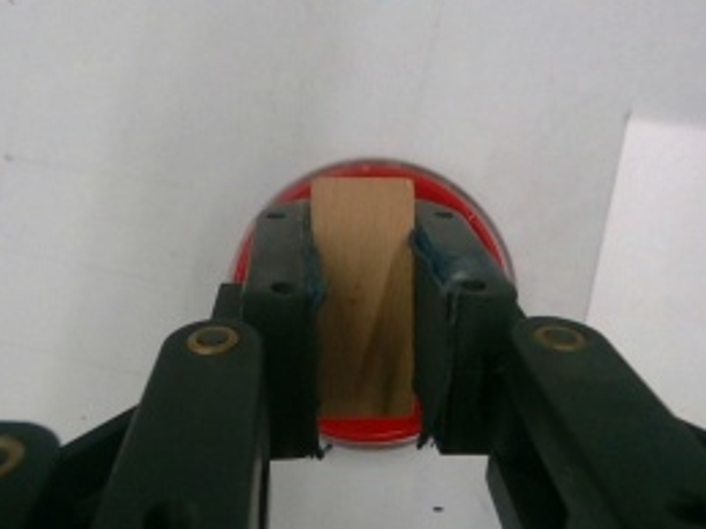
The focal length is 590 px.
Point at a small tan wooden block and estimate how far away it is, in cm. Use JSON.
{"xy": [361, 208], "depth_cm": 9.5}
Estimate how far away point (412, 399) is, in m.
0.100
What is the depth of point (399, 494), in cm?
17.3
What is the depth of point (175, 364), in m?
0.071
